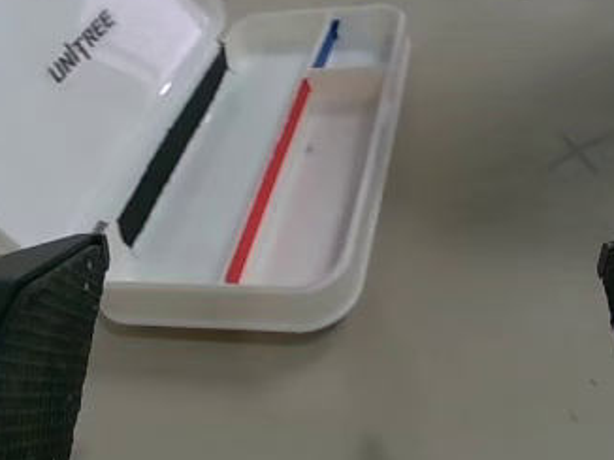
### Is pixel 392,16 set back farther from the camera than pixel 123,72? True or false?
True

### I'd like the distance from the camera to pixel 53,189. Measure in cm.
25.2 cm

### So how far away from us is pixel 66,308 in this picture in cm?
8.8 cm

